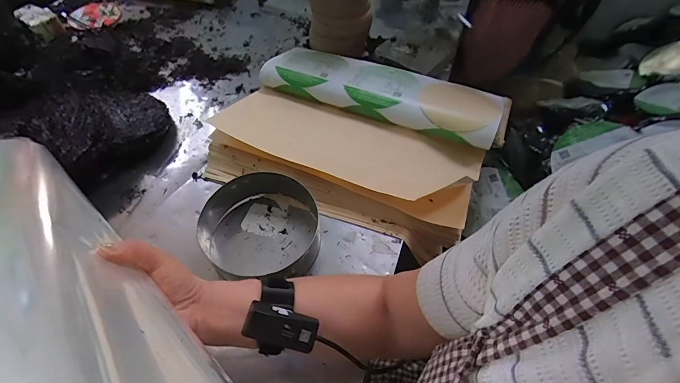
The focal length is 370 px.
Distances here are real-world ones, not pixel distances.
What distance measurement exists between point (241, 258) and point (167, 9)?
2.818 ft

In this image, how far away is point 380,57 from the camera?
873 mm

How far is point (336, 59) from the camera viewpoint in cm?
82.7

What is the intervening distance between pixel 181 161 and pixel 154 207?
0.357 feet

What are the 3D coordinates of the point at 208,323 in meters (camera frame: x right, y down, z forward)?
(-0.130, 0.131, 0.363)

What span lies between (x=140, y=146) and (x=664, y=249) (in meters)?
0.74

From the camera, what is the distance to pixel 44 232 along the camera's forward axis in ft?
1.01

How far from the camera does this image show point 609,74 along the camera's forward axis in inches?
42.53

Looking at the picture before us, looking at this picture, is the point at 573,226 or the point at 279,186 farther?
the point at 279,186

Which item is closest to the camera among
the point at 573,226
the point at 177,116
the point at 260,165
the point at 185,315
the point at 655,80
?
the point at 573,226

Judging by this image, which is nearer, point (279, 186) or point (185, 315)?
point (185, 315)

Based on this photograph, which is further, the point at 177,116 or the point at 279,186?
the point at 177,116

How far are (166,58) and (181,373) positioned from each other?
84.2cm

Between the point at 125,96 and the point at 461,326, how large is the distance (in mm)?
803

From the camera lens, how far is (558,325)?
20.2cm

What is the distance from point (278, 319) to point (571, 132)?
2.090 ft

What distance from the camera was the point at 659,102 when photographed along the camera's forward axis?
0.87 meters

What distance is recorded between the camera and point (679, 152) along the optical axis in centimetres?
18.7

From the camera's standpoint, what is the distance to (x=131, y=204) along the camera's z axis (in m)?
0.64

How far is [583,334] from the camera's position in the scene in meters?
0.19

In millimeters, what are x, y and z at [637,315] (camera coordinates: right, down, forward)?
(141, 59, 173)

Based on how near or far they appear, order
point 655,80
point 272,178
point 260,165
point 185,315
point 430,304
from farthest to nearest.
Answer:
point 655,80, point 260,165, point 272,178, point 185,315, point 430,304

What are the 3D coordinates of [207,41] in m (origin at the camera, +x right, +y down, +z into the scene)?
(-0.349, -0.396, 0.962)
